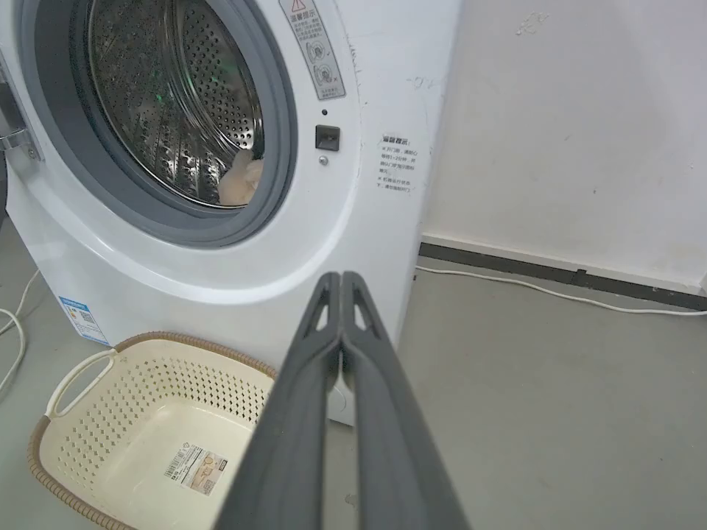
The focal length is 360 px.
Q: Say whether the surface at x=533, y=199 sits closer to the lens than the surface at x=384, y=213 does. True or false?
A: false
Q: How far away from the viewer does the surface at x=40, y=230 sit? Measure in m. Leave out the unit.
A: 0.505
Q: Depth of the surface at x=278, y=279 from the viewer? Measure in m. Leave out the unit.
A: 0.446
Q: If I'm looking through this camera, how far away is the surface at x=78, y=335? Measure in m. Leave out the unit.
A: 0.714
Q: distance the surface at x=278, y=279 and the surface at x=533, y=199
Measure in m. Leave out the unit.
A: 0.646
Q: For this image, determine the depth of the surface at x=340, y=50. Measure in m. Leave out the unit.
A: 0.279
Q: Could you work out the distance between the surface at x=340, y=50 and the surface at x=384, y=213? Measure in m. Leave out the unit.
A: 0.139
